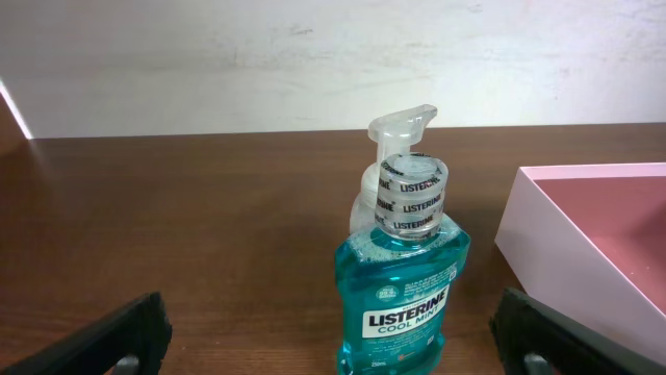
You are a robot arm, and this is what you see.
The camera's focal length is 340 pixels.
### Distance from the end of the fingers to the blue Listerine bottle at 401,256, please. [mm]
78 mm.

